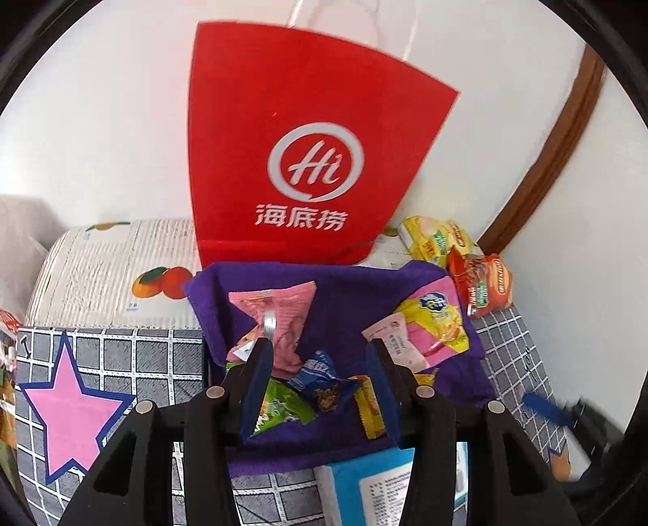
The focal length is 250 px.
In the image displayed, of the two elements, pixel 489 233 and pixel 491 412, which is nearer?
pixel 491 412

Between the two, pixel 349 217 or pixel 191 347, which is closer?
pixel 191 347

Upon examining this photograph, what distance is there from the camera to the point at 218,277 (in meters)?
0.25

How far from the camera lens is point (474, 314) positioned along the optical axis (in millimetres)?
338

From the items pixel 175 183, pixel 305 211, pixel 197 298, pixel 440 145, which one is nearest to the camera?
pixel 197 298

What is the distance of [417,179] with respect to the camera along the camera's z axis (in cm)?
39.2

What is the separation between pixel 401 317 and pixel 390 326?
0.02 m

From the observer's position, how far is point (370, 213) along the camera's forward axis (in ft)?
0.88

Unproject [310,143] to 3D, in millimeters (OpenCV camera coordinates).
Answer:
(-8, -114, 183)

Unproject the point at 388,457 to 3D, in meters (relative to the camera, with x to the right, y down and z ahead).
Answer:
(0.056, 0.143, 0.159)

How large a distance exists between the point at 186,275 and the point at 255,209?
0.13 meters

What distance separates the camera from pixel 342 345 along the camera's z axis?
27.5 centimetres

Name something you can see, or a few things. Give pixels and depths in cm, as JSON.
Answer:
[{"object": "red paper bag", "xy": [308, 162], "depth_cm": 19.9}, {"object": "pink packet", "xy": [284, 312], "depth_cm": 21.5}, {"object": "orange bag", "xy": [484, 283], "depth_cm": 34.8}, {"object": "fruit-print box", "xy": [114, 275], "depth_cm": 24.0}, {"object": "green packet", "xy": [284, 409], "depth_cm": 16.7}, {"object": "purple cloth", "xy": [348, 291], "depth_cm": 30.9}]

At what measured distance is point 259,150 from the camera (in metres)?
0.18

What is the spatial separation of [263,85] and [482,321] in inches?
17.84

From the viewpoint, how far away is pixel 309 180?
0.22 meters

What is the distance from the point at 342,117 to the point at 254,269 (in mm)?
178

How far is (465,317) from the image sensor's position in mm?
312
